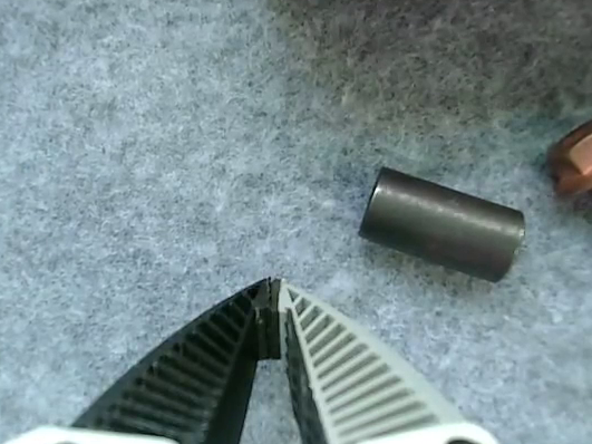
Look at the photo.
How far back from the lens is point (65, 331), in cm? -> 12.7
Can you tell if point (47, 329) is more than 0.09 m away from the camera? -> yes
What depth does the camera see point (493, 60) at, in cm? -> 11.8
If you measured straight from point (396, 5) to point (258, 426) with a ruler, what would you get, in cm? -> 10.7
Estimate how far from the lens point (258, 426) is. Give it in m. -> 0.125
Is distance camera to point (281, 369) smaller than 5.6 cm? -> no
